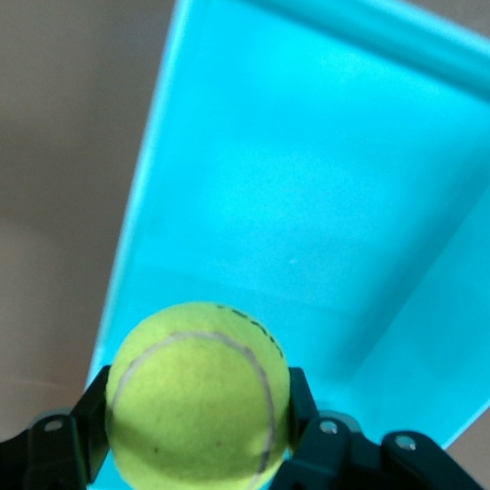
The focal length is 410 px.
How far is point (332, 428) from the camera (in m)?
0.11
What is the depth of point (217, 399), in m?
0.12
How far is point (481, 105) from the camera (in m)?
0.26
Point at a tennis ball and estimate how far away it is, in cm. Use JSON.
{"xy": [198, 389], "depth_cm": 12.0}
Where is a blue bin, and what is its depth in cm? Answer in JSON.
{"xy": [350, 180], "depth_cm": 28.1}
